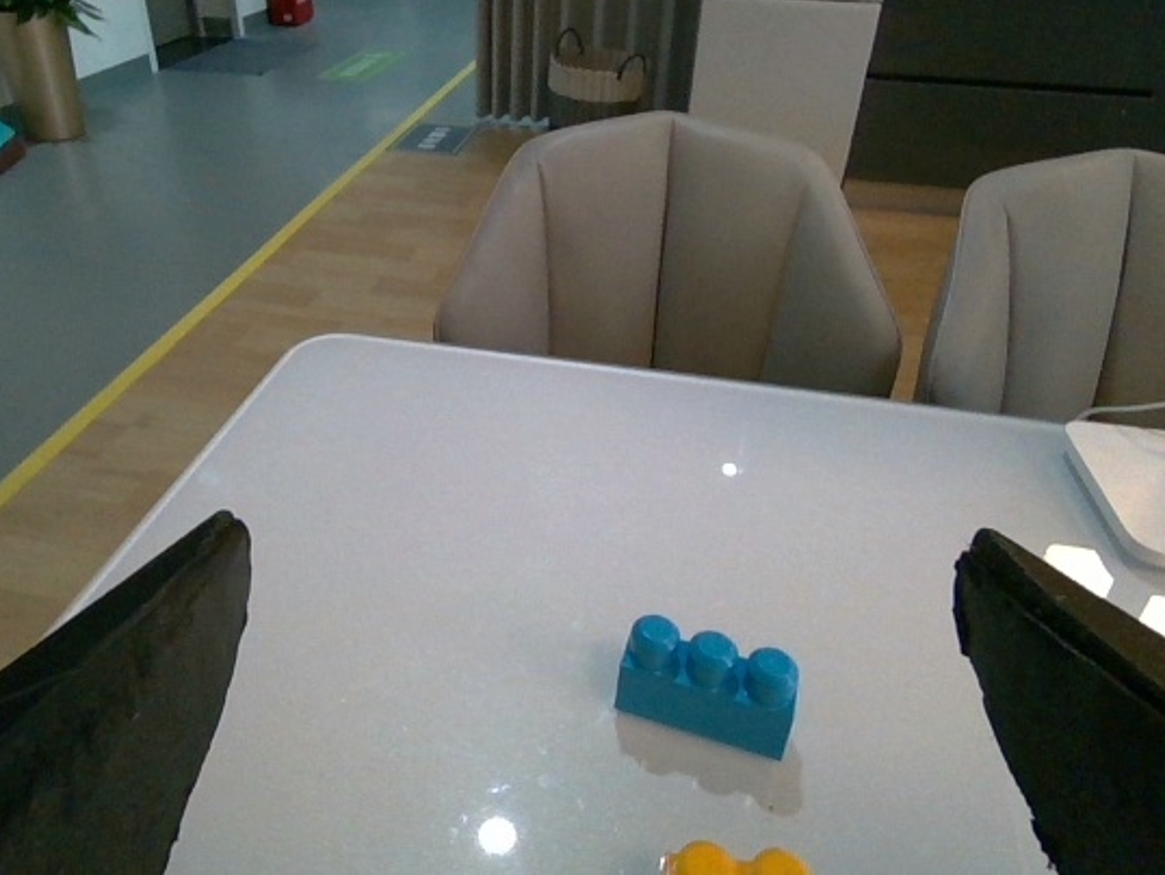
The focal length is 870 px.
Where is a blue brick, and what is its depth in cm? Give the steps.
Position in the image: (691, 685)
Opposite edges: (622, 660), (792, 708)
Span in pixels = sqrt((792 - 622)^2 + (708 - 660)^2) = 177 px
Actual span ≈ 9.0 cm
Distance = focal length * actual span / span in pixels = 870 * 9.0 / 177 = 44.2 cm
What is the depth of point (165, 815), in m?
0.08
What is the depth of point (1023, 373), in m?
0.79
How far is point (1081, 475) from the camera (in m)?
0.70
